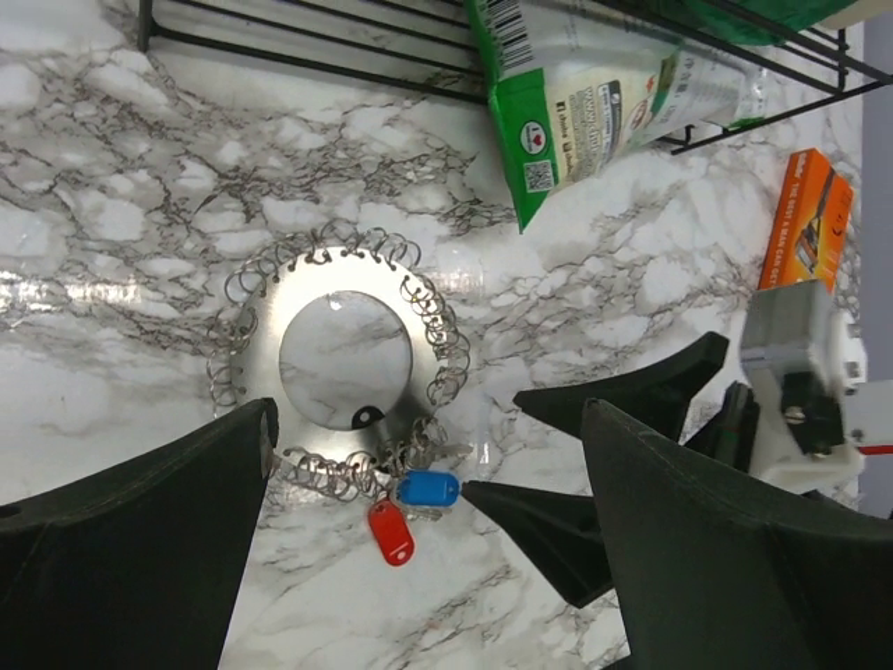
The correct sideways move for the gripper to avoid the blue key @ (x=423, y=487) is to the right.
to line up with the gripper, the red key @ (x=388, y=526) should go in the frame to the right.
